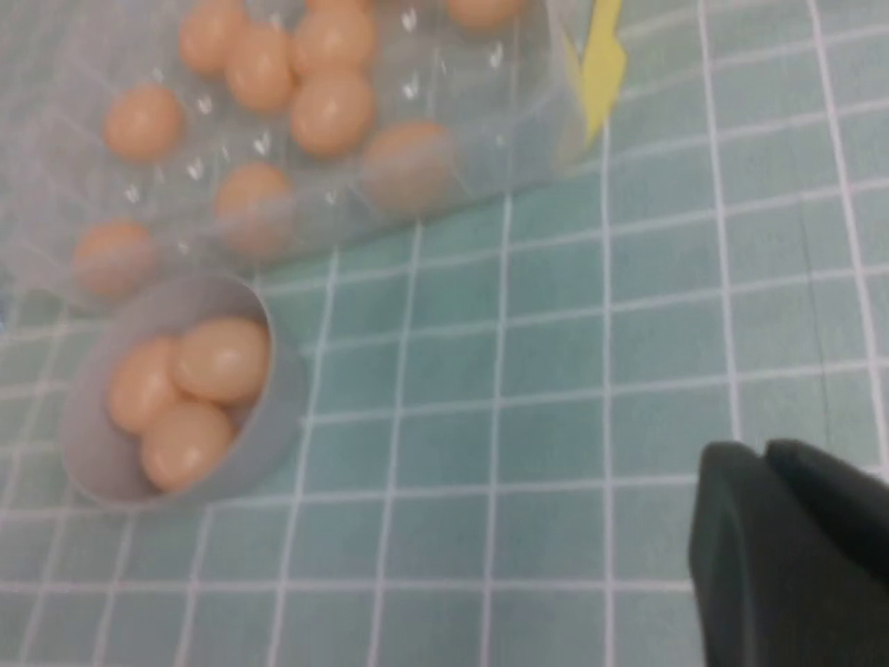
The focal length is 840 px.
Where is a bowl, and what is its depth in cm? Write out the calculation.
Location: (100, 455)
Edges: (61, 419), (300, 366)
Apparent span = √((300 − 61)² + (419 − 366)²) = 245 px
Actual span ≈ 12.0 cm
Distance from the camera = focal length × actual span ÷ apparent span = 840 × 12.0 ÷ 245 = 41.1 cm
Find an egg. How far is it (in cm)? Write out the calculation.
Location: (146, 118)
Edges: (144, 85), (144, 161)
Apparent span = 161 − 85 = 76 px
Actual span ≈ 4.6 cm
Distance from the camera = focal length × actual span ÷ apparent span = 840 × 4.6 ÷ 76 = 50.8 cm
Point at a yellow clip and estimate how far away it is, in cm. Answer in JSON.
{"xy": [597, 75], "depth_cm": 41.0}
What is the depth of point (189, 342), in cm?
39.7
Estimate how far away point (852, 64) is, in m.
0.354
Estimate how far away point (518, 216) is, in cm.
39.7
